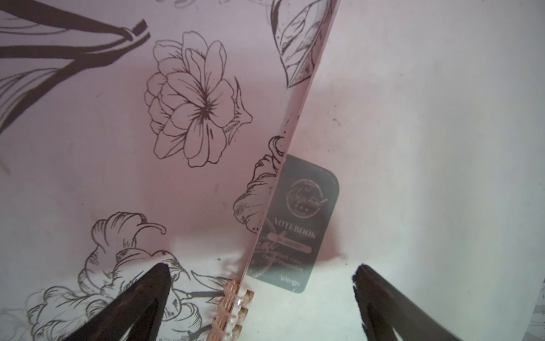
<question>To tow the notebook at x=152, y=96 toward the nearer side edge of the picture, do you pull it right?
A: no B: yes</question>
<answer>A</answer>
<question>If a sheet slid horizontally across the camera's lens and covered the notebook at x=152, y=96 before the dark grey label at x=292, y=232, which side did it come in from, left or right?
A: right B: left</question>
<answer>B</answer>
